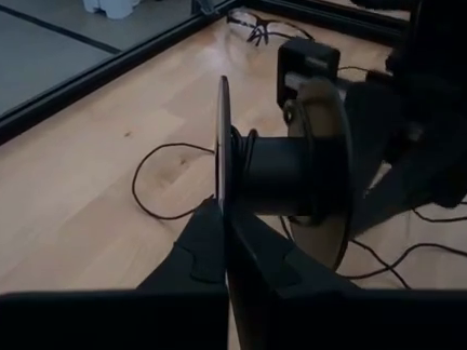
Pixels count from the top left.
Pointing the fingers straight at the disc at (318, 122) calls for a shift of 3.9 cm to the right and 2.1 cm up.
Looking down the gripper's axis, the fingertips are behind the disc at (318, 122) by 4.0 cm.
